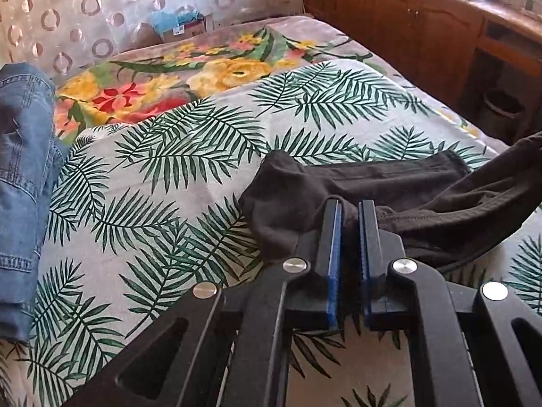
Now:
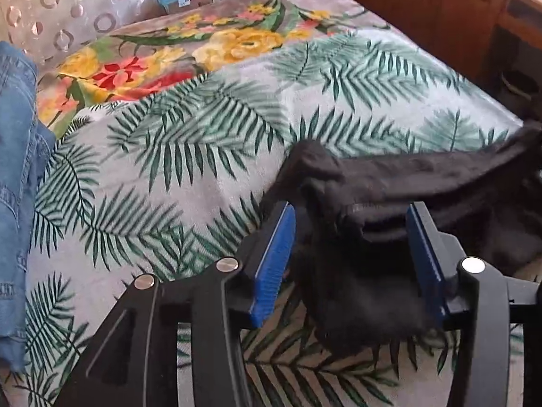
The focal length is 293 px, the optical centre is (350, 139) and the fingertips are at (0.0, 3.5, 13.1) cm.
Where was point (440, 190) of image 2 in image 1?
[390, 193]
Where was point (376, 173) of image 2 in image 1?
[333, 178]
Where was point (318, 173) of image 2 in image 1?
[284, 176]
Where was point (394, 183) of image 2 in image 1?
[348, 185]
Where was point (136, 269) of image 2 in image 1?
[139, 252]
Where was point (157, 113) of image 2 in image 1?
[157, 131]
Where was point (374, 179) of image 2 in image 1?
[331, 182]
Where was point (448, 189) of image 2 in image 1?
[397, 191]
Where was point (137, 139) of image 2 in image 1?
[141, 152]
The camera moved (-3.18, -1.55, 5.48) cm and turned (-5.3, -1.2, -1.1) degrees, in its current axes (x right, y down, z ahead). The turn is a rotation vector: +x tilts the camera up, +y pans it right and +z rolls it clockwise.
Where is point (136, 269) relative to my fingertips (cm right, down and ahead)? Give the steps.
In image 1: (139, 252)
Lens distortion: too large to triangulate
Estimated depth ≈ 15.3 cm
Right of the camera ≈ -15.5 cm
Down from the camera ≈ 9.4 cm
From the fingertips = (right, down, depth) - fingertips = (-15.5, 9.4, 15.3) - (0.0, 3.5, 13.1) = (-15.5, 5.9, 2.2) cm
Between the fingers? no
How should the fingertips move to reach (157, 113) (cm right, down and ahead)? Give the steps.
In image 1: (157, 131)
Lens distortion: too large to triangulate
Estimated depth ≈ 26.7 cm
Right of the camera ≈ -21.1 cm
Down from the camera ≈ -2.9 cm
From the fingertips = (right, down, depth) - fingertips = (-21.1, -2.9, 26.7) - (0.0, 3.5, 13.1) = (-21.1, -6.4, 13.6) cm
Between the fingers? no
